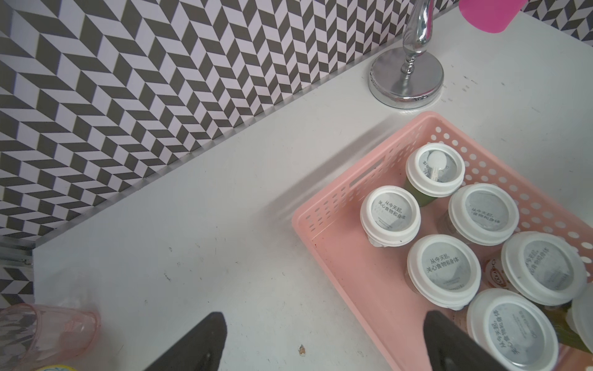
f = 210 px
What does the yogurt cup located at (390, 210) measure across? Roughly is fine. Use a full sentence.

The yogurt cup located at (390, 210) is roughly 3 inches across.

